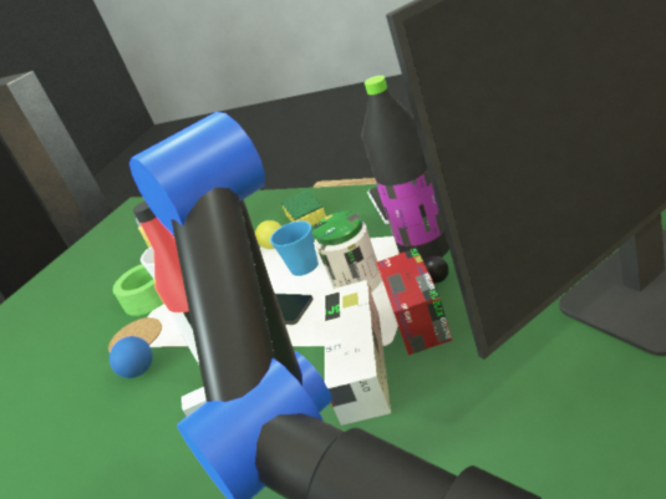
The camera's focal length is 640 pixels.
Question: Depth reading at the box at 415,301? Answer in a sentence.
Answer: From where the picture was taken, the box at 415,301 is about 855 mm away.

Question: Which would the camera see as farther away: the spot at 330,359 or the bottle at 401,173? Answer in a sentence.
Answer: In this photo, of the spot at 330,359 and the bottle at 401,173, the more distant one is the bottle at 401,173.

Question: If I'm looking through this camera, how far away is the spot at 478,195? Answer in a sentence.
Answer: In this image, the depth of the spot at 478,195 is roughly 606 mm.

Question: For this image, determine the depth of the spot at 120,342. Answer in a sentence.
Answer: From the look of it, the spot at 120,342 is 1031 mm from the camera.

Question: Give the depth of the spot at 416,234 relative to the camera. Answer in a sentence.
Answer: The depth at the spot at 416,234 is 1027 mm.

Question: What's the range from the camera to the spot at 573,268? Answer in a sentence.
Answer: The spot at 573,268 sits 724 mm from the camera.

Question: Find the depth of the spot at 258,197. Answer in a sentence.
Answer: Along the camera's viewing axis, the spot at 258,197 is 1492 mm out.

